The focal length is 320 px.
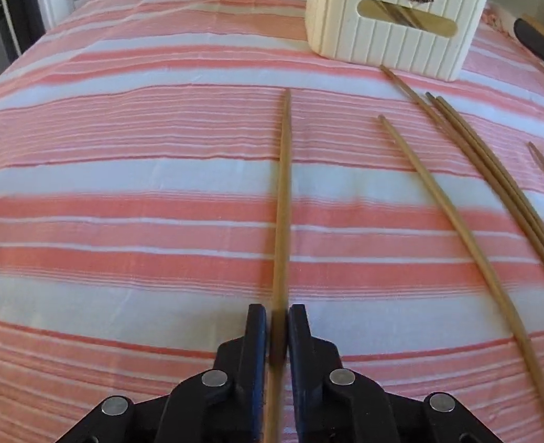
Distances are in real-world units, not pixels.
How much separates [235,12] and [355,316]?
36.6 centimetres

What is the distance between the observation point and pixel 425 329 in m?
0.12

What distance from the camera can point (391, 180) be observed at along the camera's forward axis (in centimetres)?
17.7

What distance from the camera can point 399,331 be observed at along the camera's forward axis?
125 mm

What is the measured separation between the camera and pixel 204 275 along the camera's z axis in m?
0.14

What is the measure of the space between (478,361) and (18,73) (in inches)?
19.24

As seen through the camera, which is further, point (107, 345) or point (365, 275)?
point (365, 275)

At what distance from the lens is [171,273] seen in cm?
13.6

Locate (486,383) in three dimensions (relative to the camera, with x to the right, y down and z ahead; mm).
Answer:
(96, 72, 108)

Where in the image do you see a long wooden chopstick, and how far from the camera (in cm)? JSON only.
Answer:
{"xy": [282, 199], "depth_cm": 16.3}

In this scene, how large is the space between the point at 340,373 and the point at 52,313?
0.13 meters

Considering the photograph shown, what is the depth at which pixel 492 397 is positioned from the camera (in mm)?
103

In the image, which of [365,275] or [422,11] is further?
[422,11]

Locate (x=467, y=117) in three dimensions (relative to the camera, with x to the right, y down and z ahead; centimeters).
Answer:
(16.6, -9.0, 23.1)

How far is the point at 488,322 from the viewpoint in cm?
12.6

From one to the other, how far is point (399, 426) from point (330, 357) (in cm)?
3.0

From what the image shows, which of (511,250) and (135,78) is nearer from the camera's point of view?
(511,250)

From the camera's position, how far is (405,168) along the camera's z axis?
0.606ft

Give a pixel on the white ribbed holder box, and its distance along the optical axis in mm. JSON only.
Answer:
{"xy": [396, 21], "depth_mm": 229}
